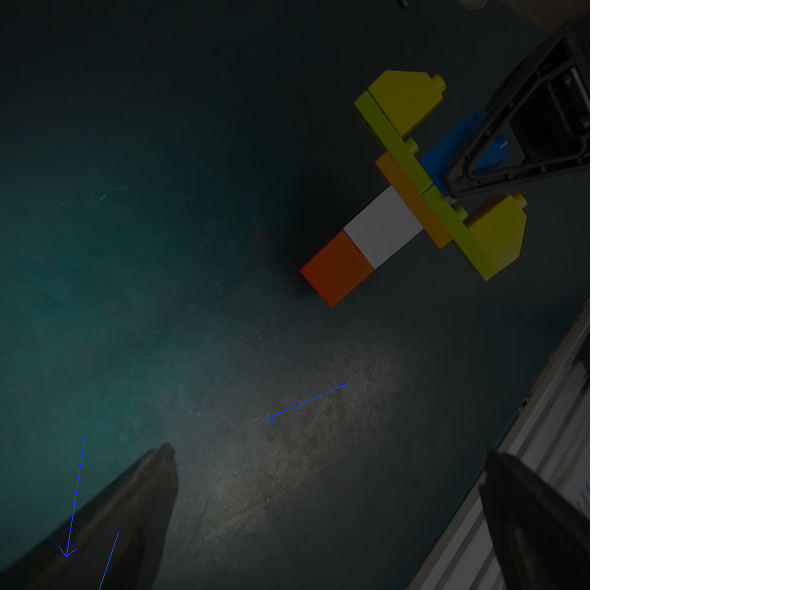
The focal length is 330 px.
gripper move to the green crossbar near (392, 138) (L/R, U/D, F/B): Right by 0.033 m; up by 0.074 m; forward by 0.133 m
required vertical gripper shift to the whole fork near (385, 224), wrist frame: Up by 0.029 m
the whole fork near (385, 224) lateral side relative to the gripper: Right
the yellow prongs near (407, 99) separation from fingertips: 0.172 m
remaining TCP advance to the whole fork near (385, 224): 0.132 m
